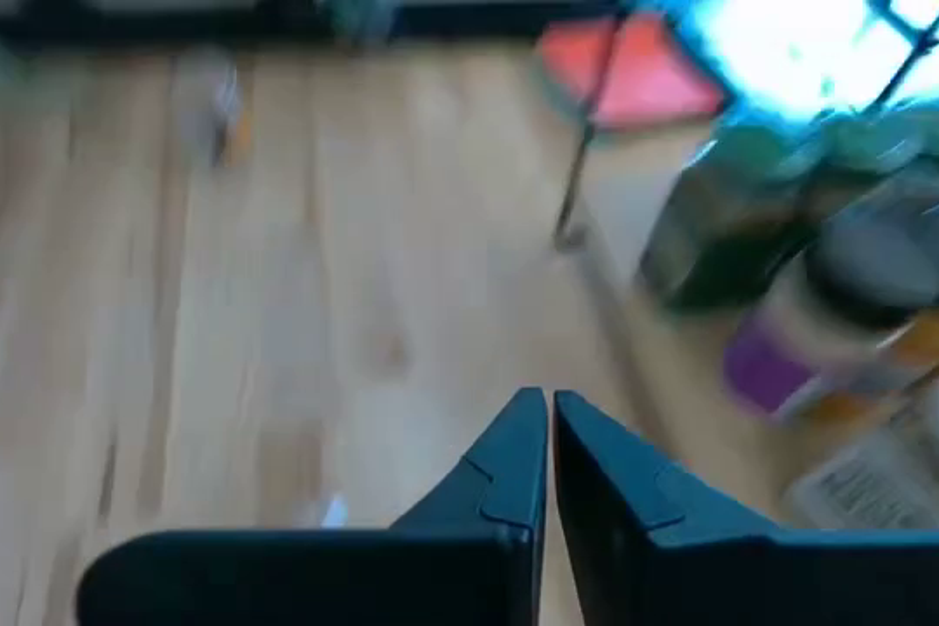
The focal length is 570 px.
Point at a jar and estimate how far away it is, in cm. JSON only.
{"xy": [847, 294], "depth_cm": 19.6}
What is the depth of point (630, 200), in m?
0.437
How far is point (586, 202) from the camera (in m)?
0.432
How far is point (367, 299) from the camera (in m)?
0.355
